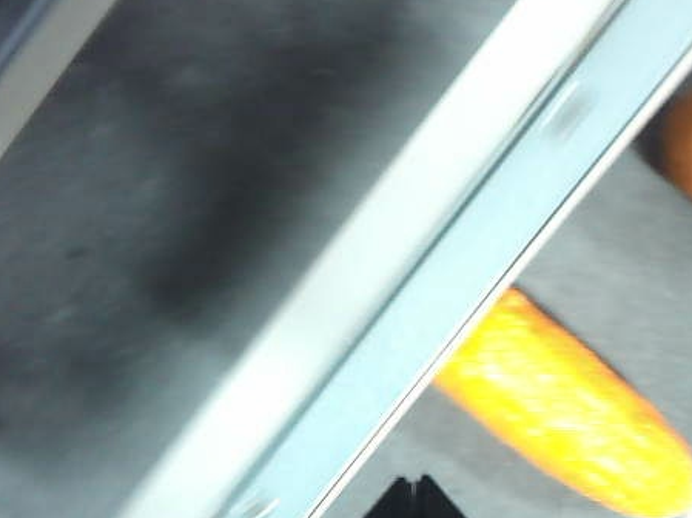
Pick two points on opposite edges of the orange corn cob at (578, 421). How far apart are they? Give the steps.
True span ≈ 4.4 cm
Opposite edges: (540, 468), (617, 375)
Span in pixels = √((617 - 540)² + (468 - 375)²) = 121 px
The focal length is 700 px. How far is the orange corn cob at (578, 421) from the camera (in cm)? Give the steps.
Depth = focal length · true span / span in pixels = 700 · 4.4 / 121 = 25.5 cm
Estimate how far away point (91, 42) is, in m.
0.235
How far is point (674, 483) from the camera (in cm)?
26.7
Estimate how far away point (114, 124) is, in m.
0.241
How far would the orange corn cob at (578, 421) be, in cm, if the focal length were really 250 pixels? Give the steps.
Depth = focal length · true span / span in pixels = 250 · 4.4 / 121 = 9.1 cm
